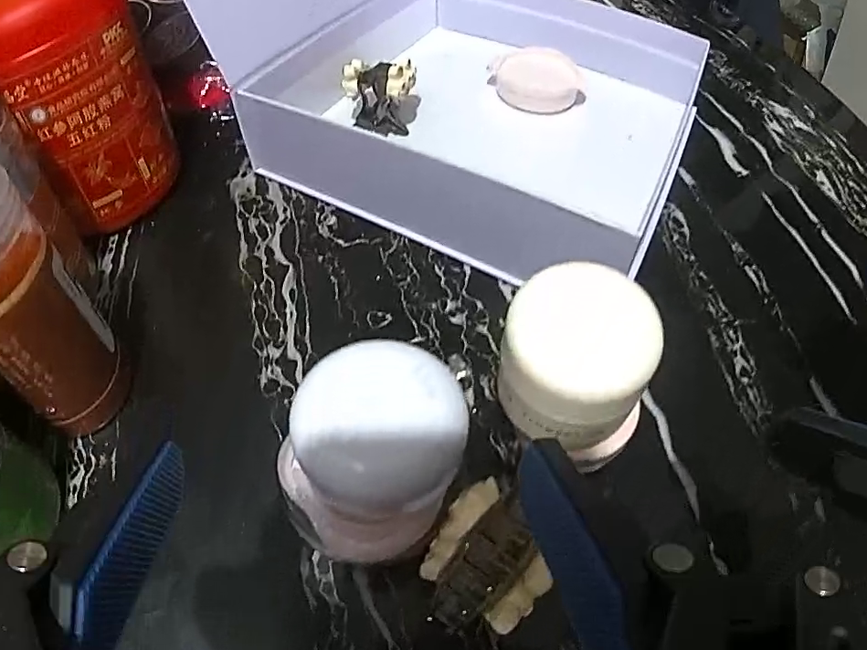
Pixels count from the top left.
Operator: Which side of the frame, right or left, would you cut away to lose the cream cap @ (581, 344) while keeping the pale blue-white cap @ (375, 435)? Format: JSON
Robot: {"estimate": "right"}
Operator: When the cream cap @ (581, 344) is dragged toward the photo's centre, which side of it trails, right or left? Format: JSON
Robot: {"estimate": "right"}
